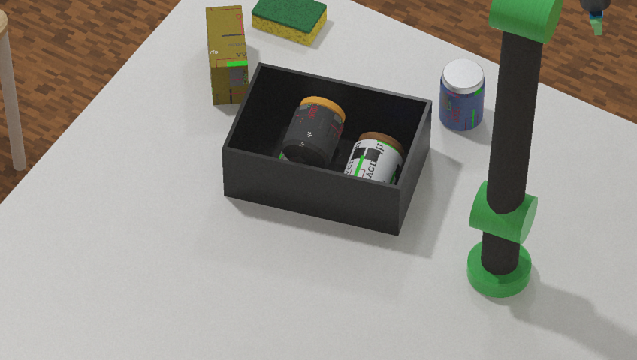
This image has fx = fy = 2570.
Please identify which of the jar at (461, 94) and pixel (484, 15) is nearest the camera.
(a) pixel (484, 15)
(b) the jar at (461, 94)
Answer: b
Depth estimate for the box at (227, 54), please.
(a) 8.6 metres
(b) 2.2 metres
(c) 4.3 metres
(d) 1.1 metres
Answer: c
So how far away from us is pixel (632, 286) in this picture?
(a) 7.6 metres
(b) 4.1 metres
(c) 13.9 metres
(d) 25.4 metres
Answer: b
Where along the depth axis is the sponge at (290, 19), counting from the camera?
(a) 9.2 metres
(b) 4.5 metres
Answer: b
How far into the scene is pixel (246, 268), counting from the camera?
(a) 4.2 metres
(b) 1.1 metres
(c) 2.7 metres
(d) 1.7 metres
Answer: a
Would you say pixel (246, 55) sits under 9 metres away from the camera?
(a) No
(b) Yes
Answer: b
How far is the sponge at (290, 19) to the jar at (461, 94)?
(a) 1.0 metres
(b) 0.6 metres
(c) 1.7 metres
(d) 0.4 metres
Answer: d
